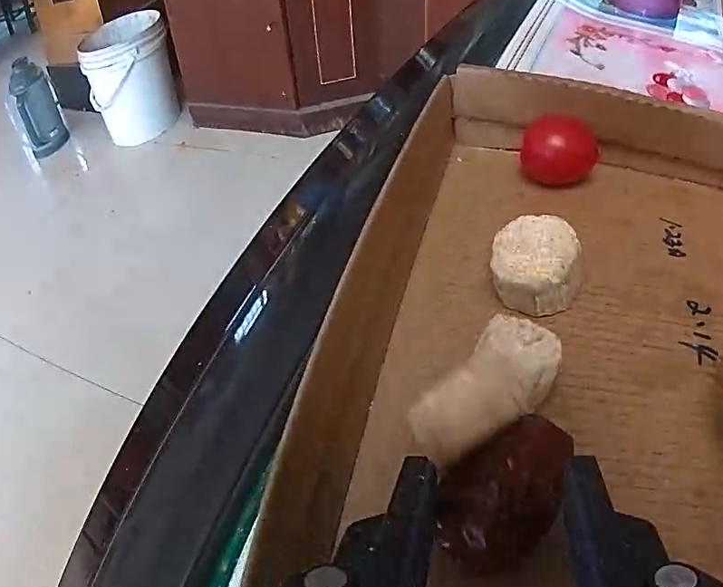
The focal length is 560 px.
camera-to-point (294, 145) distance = 61.9 inches
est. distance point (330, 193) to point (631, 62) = 8.7 inches
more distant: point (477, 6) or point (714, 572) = Point (477, 6)
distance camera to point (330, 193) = 9.5 inches
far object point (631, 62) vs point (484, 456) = Point (631, 62)
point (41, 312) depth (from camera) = 51.2 inches
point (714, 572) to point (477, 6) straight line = 15.2 inches
